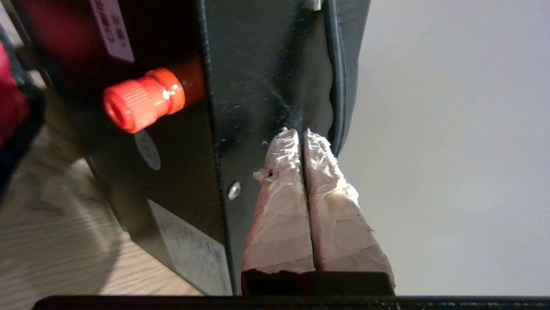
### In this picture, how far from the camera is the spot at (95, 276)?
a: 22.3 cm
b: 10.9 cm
a

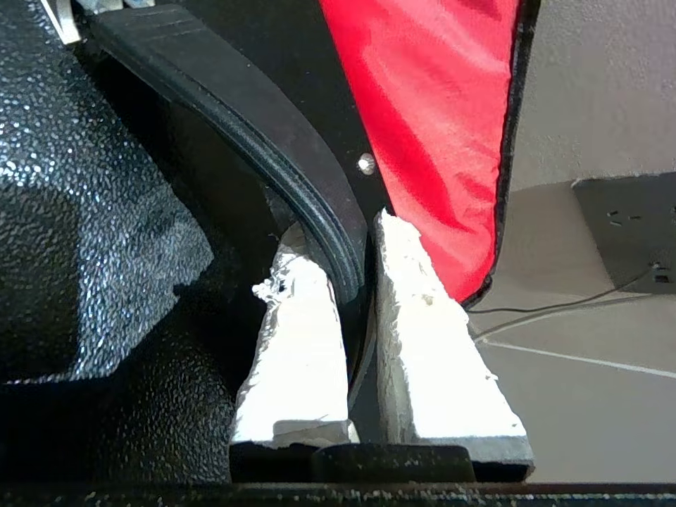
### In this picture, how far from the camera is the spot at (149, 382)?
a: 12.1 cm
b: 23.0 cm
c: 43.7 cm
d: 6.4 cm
a

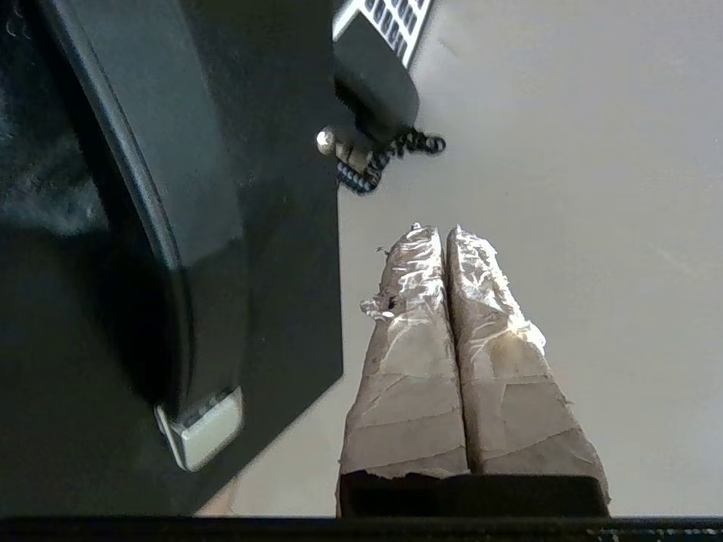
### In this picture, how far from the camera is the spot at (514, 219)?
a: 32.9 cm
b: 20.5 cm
a

